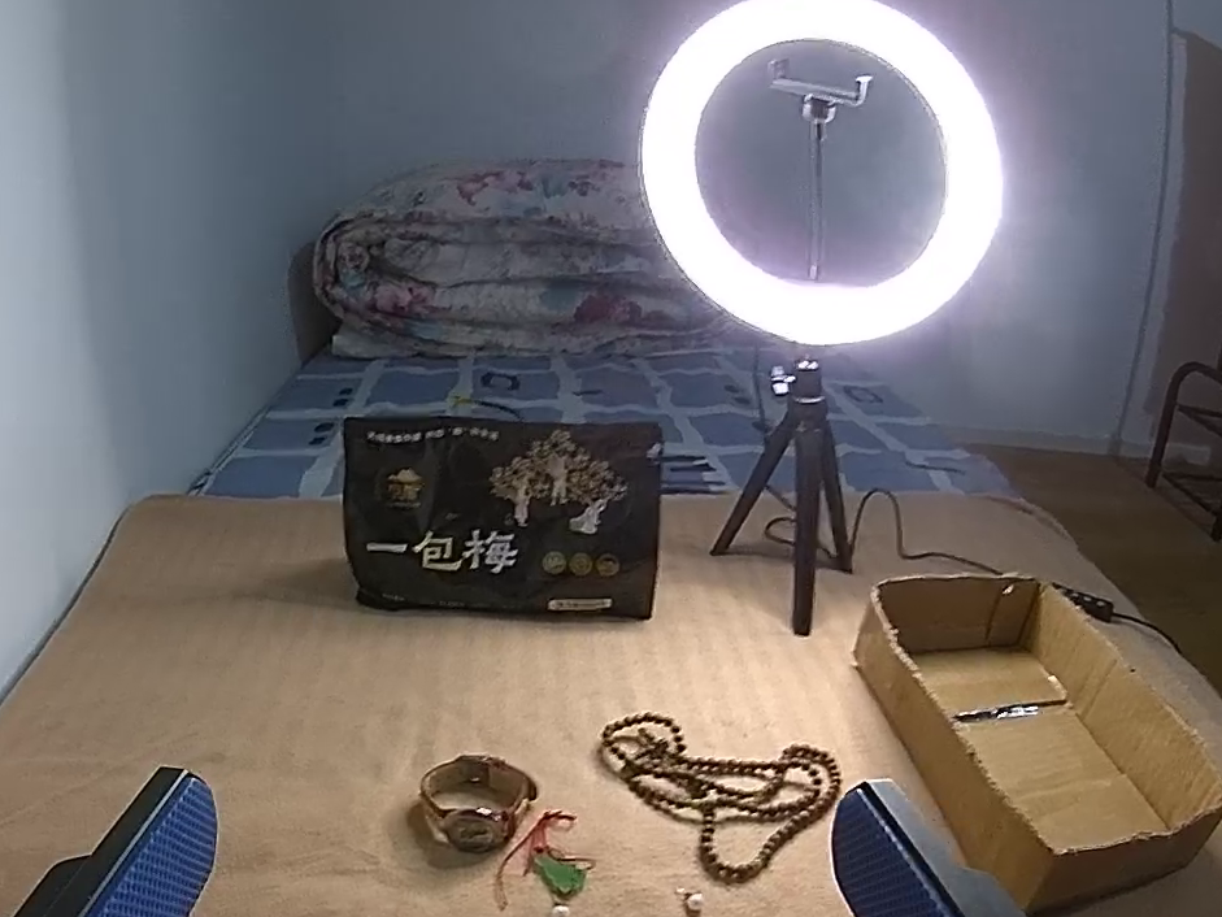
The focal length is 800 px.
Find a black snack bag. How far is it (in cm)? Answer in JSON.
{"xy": [508, 534], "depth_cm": 59.5}
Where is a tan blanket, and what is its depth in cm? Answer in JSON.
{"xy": [281, 729], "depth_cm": 49.2}
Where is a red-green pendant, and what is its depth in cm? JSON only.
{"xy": [560, 874], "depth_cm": 39.1}
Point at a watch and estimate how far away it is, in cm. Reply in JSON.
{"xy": [472, 807], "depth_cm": 43.4}
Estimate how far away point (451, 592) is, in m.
0.609
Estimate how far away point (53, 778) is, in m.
0.434
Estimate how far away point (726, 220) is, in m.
0.519
